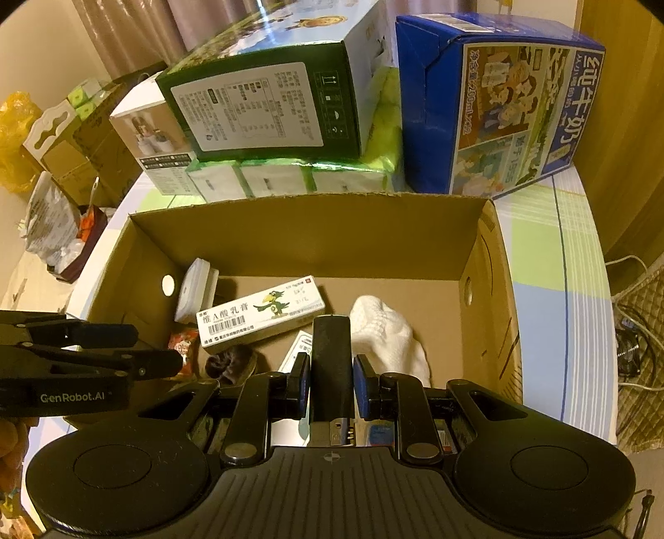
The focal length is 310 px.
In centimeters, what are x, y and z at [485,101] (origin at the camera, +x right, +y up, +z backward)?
(14.0, 16.8, -21.9)

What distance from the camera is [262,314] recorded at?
11.56 inches

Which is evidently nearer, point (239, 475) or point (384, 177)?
point (239, 475)

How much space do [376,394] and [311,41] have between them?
0.246m

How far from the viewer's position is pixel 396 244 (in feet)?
0.885

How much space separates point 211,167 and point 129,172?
3.299 ft

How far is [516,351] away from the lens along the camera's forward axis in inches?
6.04

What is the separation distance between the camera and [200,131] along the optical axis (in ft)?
0.947

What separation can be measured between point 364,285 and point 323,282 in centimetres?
4.5

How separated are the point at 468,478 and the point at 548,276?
1.128 ft

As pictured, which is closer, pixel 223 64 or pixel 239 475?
pixel 239 475

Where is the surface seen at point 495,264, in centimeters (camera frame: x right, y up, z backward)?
(11.1, 1.5, -18.9)

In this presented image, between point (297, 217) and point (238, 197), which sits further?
point (238, 197)

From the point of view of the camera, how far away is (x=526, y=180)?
0.350 meters

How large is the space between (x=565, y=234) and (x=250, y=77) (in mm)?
407

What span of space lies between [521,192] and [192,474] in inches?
18.00

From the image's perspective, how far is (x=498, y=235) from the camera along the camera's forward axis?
18.9 cm

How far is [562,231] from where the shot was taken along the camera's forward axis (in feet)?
1.058

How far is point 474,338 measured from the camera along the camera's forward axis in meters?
0.241

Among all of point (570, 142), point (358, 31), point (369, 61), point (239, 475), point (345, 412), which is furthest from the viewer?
point (570, 142)

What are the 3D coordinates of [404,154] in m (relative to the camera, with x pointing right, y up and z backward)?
(0.087, 0.159, -0.343)

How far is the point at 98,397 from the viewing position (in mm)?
109

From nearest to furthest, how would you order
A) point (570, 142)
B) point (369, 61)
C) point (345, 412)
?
point (345, 412)
point (369, 61)
point (570, 142)
